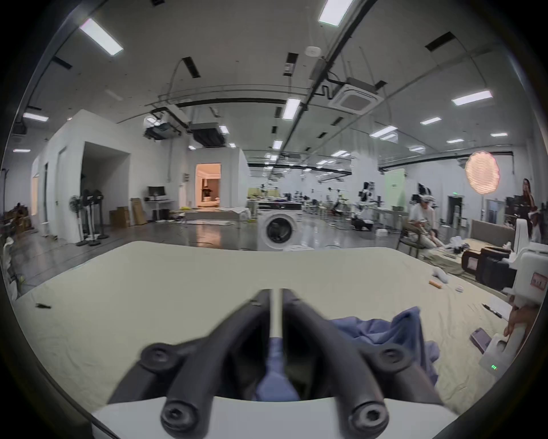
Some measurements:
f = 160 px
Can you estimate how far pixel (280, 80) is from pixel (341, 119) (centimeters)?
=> 406.2 centimeters
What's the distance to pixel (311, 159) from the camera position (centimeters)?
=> 836.0 centimeters
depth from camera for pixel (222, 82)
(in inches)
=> 168.6 inches
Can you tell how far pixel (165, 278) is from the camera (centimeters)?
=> 54.5 centimeters
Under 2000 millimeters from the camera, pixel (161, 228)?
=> no
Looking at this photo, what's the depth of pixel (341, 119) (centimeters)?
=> 680.9 centimeters
